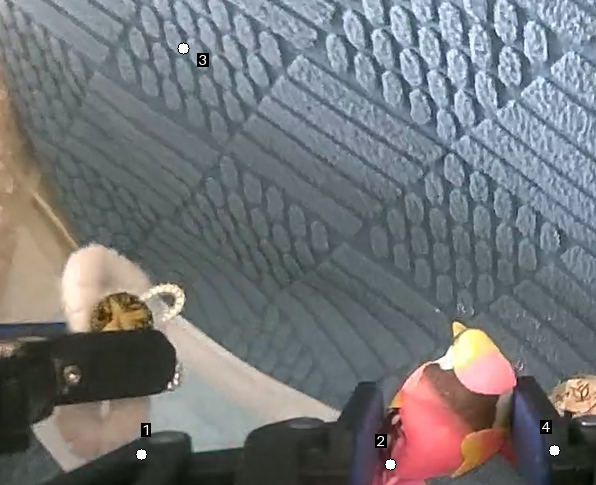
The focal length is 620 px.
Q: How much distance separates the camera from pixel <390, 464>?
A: 118 mm
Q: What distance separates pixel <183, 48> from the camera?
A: 225 mm
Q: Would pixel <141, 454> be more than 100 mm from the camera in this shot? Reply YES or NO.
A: NO
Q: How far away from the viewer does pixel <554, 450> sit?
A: 86 mm
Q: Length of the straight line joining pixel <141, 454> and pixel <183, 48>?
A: 175 mm
